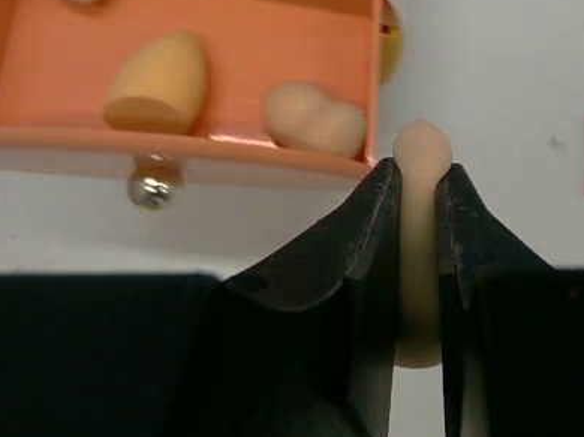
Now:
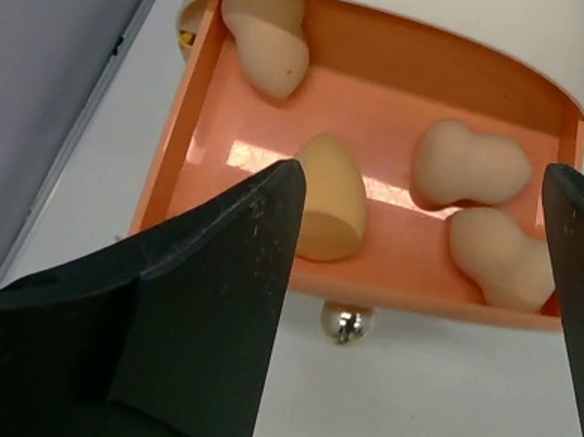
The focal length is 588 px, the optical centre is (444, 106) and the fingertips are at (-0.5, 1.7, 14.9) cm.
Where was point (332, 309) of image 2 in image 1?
[136, 180]
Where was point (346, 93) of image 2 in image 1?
out of view
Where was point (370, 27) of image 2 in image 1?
out of view
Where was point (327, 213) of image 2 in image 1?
[146, 97]
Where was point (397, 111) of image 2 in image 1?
[211, 9]
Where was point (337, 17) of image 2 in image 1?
out of view
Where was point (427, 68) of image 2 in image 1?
out of view
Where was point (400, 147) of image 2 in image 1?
[217, 40]
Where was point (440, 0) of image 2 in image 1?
out of view
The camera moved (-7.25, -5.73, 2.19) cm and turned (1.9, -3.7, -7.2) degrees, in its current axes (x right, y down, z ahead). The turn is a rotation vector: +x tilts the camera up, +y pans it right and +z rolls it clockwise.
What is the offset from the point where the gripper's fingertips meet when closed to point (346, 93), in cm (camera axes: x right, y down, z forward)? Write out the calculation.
Match in image 1: out of view, so can't triangulate
Estimated depth ≈ 29.3 cm
Right of the camera = (x - centre x) × depth / focal length = (346 - 444) × 29.3 / 588 = -4.9 cm
Down from the camera = (y - centre y) × depth / focal length = (93 - 106) × 29.3 / 588 = -0.6 cm
From the fingertips = (right, down, depth) - fingertips = (-4.9, -0.6, 29.3) - (-0.5, 1.7, 14.9) = (-4.4, -2.3, 14.4) cm
Between the fingers? no
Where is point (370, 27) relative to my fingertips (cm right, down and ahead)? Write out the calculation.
Match in image 1: out of view, so can't triangulate
Estimated depth ≈ 30.4 cm
Right of the camera = (x - centre x) × depth / focal length = (370 - 444) × 30.4 / 588 = -3.8 cm
Down from the camera = (y - centre y) × depth / focal length = (27 - 106) × 30.4 / 588 = -4.1 cm
From the fingertips = (right, down, depth) - fingertips = (-3.8, -4.1, 30.4) - (-0.5, 1.7, 14.9) = (-3.3, -5.8, 15.5) cm
Between the fingers? no
